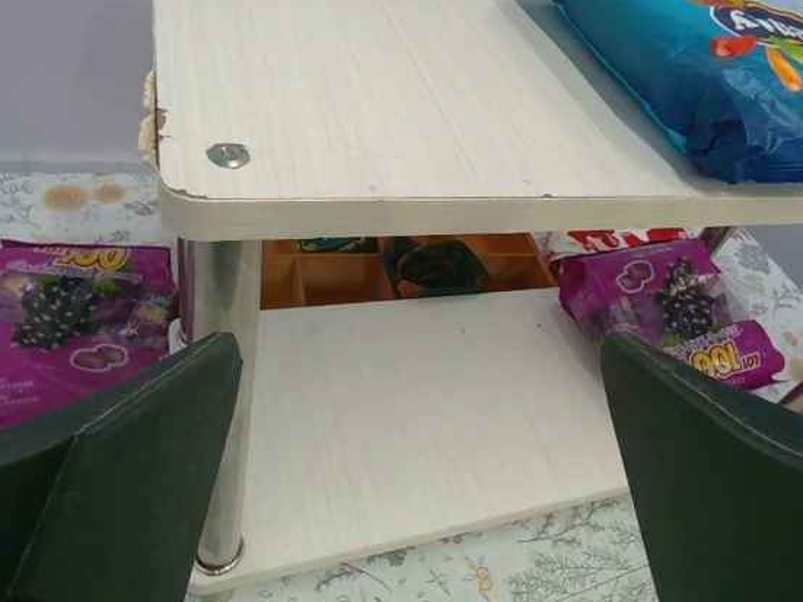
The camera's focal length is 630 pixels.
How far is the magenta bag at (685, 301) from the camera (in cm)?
52.6
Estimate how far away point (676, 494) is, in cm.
10.5
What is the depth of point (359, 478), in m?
0.418
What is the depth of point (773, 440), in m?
0.080
